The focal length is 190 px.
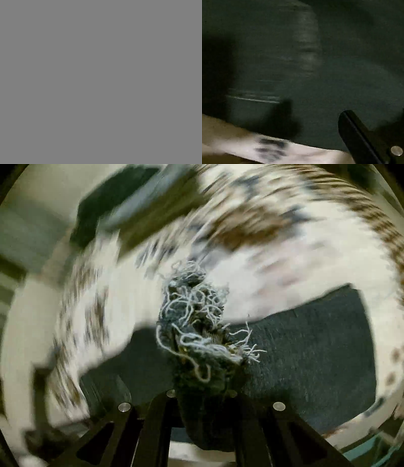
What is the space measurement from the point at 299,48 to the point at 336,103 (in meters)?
0.06

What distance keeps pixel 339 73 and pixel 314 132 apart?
0.06 m

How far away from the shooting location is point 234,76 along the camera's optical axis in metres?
0.16

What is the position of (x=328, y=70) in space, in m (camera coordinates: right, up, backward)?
(0.024, 0.010, -0.173)

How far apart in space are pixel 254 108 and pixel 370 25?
14.1 centimetres

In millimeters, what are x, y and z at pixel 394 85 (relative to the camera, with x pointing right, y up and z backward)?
(106, -7, -192)

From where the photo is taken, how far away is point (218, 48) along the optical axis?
0.15m

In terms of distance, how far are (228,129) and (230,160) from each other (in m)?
0.73

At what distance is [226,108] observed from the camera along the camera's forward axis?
0.16 meters

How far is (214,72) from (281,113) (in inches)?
2.88

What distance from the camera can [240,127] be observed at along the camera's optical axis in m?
0.16

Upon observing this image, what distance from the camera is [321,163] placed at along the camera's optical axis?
0.19 m

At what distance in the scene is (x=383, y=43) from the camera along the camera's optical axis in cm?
18.2

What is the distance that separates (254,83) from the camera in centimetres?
16.1

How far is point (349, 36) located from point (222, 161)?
0.83 m

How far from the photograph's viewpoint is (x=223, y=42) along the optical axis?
15.0 cm

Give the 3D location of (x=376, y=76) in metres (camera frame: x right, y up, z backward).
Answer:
(0.078, 0.004, -0.184)

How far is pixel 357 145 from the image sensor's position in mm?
98
